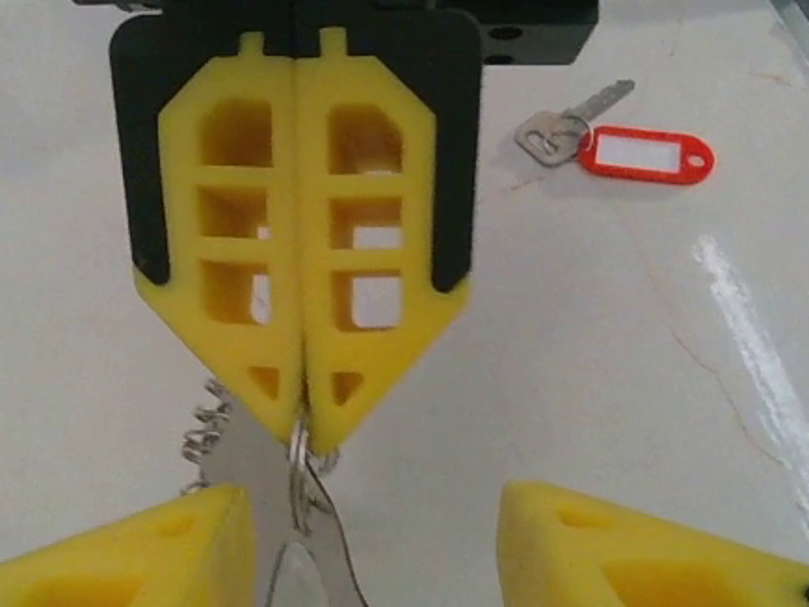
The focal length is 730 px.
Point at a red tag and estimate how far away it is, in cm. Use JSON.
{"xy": [614, 151], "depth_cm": 27.6}
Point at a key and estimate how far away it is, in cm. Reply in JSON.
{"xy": [549, 136], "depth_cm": 28.6}
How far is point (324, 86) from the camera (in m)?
0.100
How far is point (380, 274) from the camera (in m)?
0.109
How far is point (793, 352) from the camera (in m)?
0.230
